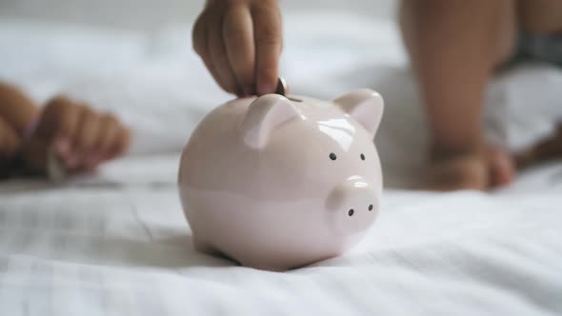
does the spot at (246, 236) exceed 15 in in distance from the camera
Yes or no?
Yes.
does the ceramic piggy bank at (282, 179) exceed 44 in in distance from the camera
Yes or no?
No.
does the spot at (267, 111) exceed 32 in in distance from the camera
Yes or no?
No.
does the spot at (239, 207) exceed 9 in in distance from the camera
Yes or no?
Yes.
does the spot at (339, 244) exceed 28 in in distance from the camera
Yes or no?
No.
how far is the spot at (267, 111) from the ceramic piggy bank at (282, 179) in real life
0.041 m.
